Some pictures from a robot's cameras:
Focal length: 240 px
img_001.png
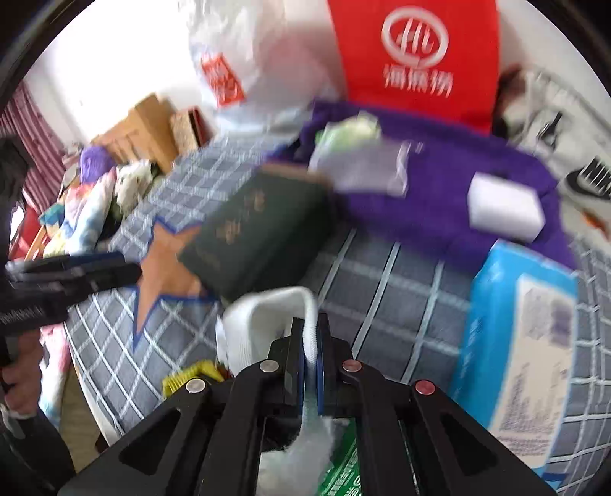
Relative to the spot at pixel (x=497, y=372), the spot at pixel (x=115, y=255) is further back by 0.075 meters.
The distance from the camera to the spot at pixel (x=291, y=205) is 0.166 meters.
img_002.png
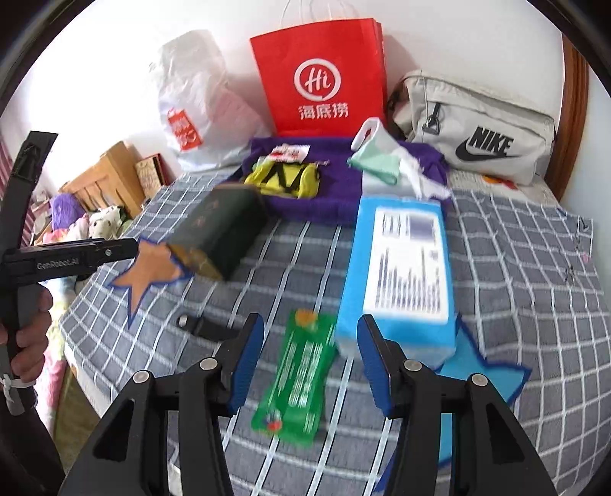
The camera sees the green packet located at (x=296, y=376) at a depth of 0.184 meters.
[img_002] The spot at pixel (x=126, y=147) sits 0.657 meters from the camera.
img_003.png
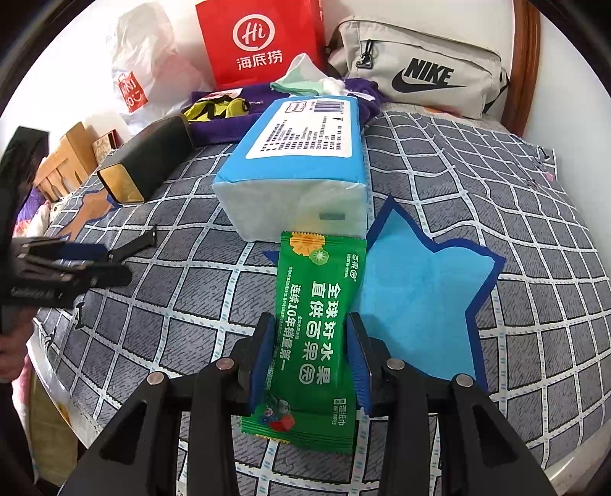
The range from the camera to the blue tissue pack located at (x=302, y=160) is 0.123 meters.
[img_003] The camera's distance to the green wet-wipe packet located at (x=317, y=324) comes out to 0.118 meters.
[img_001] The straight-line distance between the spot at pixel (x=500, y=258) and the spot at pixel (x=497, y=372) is 0.072 meters.
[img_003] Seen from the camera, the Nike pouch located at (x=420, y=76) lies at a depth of 0.285 meters.
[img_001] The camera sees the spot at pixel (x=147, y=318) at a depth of 0.209 meters.
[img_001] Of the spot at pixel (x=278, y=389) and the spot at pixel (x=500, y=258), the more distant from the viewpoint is the spot at pixel (x=500, y=258).
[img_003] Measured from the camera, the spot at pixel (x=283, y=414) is 0.095 meters away.
